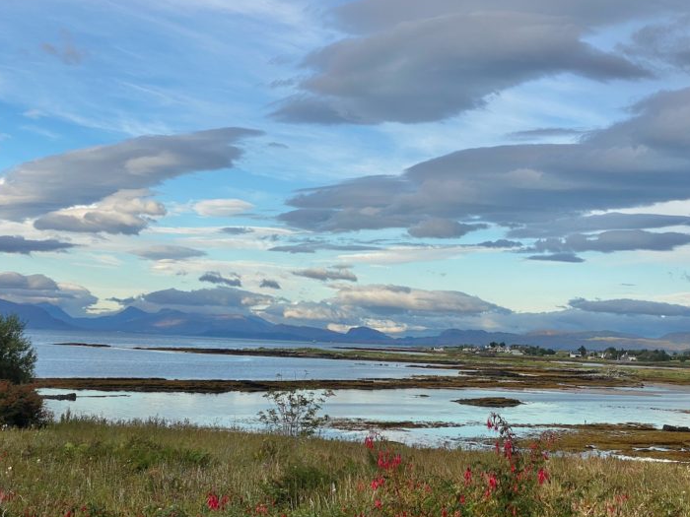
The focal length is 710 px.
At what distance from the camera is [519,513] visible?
8468mm

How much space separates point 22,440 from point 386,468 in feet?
36.9

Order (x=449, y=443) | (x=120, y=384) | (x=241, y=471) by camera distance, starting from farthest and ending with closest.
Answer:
(x=120, y=384) > (x=449, y=443) > (x=241, y=471)

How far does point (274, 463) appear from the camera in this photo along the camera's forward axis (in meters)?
15.3

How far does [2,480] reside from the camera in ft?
35.8

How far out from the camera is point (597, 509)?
9787 mm

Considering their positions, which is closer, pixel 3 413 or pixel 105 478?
pixel 105 478

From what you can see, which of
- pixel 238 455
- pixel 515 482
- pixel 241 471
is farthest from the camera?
pixel 238 455

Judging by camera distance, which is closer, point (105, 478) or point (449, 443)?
point (105, 478)

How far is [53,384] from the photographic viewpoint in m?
71.8

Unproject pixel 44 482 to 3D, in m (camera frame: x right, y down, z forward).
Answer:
(-5.25, 3.92, 12.34)

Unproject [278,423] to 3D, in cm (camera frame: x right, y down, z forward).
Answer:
(-343, 853, 3645)

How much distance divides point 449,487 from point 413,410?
50587mm

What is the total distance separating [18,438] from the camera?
17548 millimetres

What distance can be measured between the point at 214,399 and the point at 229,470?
4957cm

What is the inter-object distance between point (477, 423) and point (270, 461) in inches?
1368

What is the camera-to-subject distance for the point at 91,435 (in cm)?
2006

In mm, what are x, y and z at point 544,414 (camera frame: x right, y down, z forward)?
(16616, 12988, 59195)

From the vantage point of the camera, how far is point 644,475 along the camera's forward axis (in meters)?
17.2

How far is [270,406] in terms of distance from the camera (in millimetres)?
54348

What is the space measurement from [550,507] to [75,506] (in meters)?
5.95

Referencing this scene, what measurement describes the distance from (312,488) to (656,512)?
5.82 meters

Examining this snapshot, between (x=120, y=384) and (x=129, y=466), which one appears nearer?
(x=129, y=466)
